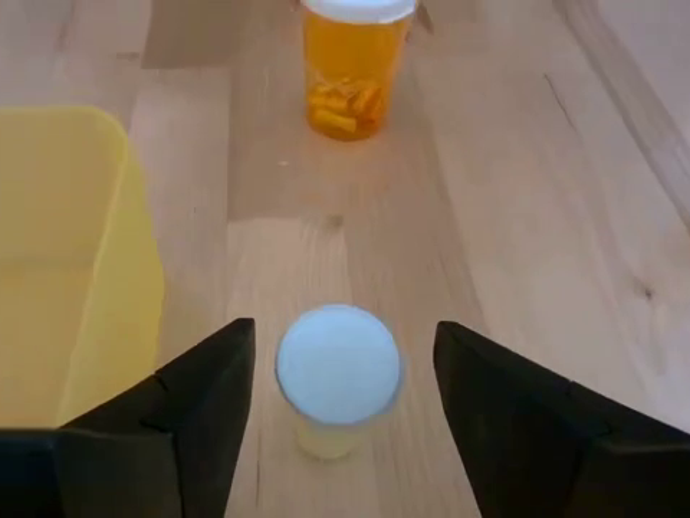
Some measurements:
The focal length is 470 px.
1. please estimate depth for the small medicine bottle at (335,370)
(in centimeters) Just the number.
9.8
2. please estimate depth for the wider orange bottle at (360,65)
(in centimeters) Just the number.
18.4
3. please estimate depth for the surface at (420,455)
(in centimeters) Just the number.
14.8
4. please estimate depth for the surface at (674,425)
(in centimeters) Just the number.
16.0
